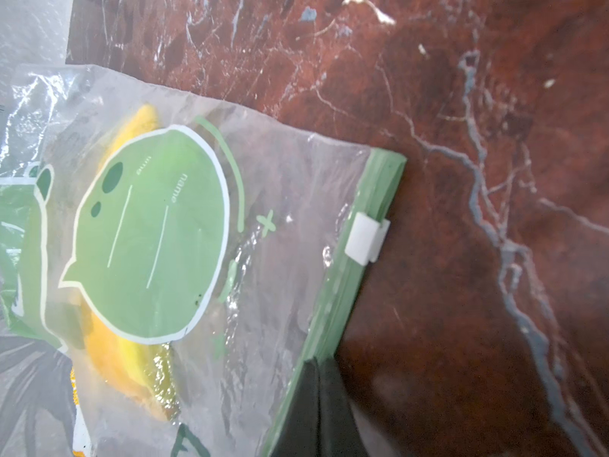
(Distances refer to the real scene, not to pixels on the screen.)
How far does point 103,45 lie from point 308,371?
0.390 meters

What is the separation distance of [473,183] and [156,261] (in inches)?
5.61

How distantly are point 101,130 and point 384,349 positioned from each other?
208mm

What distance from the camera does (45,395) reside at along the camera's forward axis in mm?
439

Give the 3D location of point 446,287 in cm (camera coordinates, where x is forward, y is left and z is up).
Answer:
(7.0, -4.0, -1.6)

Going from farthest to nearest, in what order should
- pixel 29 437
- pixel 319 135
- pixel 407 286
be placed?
pixel 29 437 > pixel 319 135 > pixel 407 286

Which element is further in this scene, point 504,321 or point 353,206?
point 353,206

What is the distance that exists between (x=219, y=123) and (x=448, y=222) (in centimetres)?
11.4

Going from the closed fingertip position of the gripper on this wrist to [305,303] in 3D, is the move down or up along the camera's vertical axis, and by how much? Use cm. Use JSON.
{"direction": "up", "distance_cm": 2.3}

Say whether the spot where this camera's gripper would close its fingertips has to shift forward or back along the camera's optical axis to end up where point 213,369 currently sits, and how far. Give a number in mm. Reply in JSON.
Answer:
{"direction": "forward", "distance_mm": 34}

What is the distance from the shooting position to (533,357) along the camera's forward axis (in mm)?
58

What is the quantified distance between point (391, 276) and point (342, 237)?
2.0 centimetres

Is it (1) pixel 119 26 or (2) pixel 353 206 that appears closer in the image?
(2) pixel 353 206

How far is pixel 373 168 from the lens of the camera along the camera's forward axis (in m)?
0.082

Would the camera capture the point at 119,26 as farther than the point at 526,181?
Yes

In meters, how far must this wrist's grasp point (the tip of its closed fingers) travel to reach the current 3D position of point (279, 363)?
0.019

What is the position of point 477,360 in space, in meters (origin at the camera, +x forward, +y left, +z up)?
(0.066, -0.046, -0.033)

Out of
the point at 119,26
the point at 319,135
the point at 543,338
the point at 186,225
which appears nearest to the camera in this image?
the point at 543,338

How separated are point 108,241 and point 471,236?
0.171 m

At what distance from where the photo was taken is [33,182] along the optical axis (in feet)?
0.629

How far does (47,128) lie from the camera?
20.4 cm

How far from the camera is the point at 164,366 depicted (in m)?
0.147

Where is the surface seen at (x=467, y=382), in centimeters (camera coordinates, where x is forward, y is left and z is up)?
(6.7, -4.5, -3.9)

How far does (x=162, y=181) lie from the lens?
13.4cm

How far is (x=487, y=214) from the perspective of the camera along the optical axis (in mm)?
64

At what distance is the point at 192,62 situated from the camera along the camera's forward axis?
0.545 ft

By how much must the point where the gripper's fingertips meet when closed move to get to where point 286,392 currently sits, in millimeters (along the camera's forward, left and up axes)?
(9, 13, -12)
